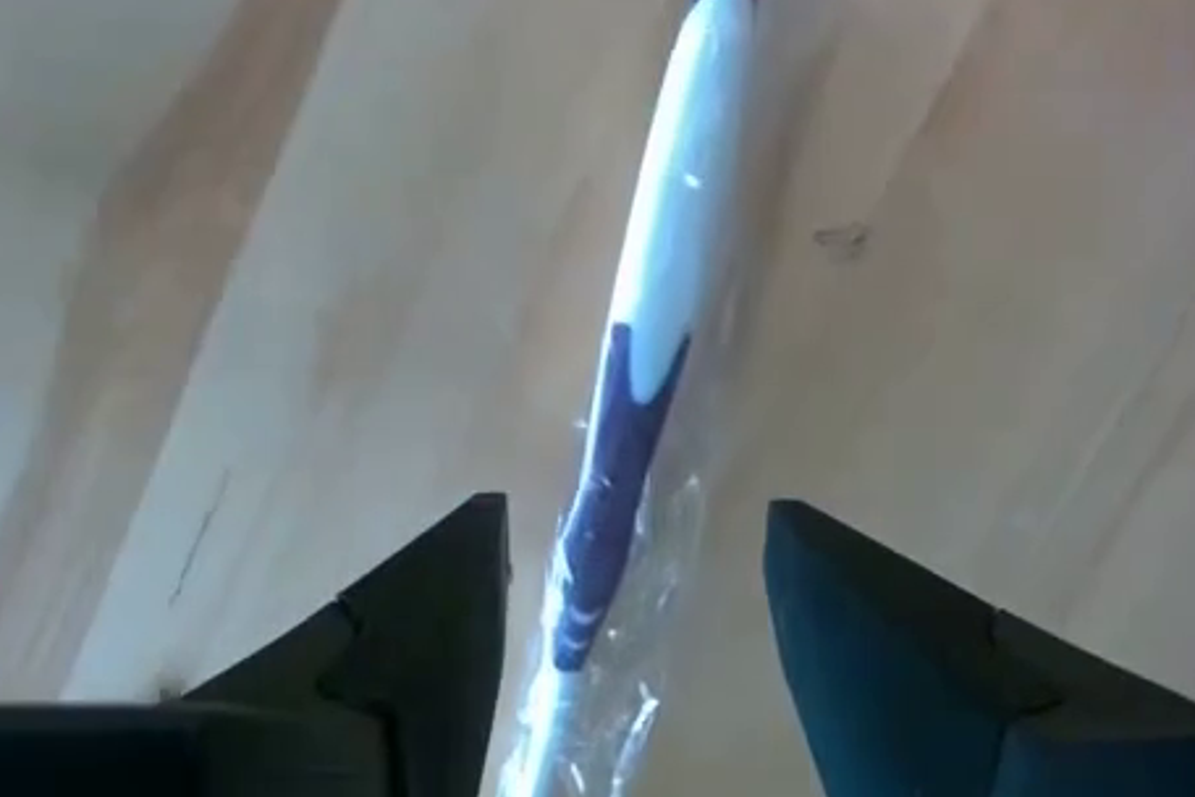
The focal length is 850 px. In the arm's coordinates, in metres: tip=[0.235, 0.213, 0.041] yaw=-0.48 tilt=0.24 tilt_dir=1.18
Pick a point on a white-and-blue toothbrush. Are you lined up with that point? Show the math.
White-and-blue toothbrush: pixel (653, 318)
Going straight down, the gripper lands at: (629, 498)
Error right in the image ≈ 0.004 m
Error up in the image ≈ 0.029 m
Image right, in the arm's axes = (cos(yaw), sin(yaw)) = (cos(-0.48), sin(-0.48)) = (0.887, -0.462)
Image up, in the arm's axes = (-sin(yaw), cos(yaw)) = (0.462, 0.887)
Move = error right × image right + error up × image up = 0.004 × (0.887, -0.462) + 0.029 × (0.462, 0.887) = (0.017, 0.024) m
Target = tip + move = (0.235, 0.213) + (0.017, 0.024) = (0.252, 0.237) m
Length of the move = √(0.017² + 0.024²) = 0.029 m
Lined up (within 0.02 m)? 0.029 ≥ 0.02, so no
